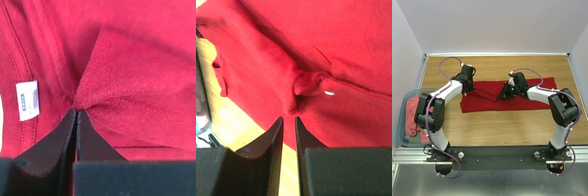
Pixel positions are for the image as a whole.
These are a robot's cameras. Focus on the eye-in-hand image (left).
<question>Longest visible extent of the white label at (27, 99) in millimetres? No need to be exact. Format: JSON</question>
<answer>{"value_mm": 27}</answer>
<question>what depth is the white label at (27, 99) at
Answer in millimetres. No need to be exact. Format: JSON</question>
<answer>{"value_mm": 183}</answer>
